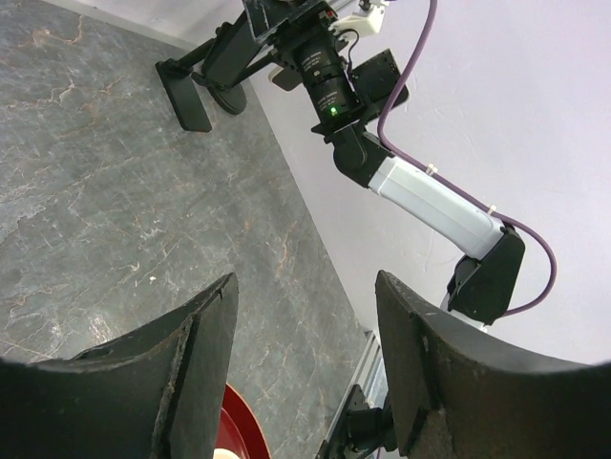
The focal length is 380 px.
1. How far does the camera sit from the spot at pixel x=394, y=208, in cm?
about 85 centimetres
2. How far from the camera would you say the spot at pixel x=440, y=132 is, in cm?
about 78 centimetres
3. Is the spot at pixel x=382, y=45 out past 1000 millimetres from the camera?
no
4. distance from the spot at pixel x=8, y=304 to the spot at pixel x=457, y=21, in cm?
about 83 centimetres
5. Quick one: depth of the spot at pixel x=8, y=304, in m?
about 0.30 metres
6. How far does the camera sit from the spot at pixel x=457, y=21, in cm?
about 73 centimetres
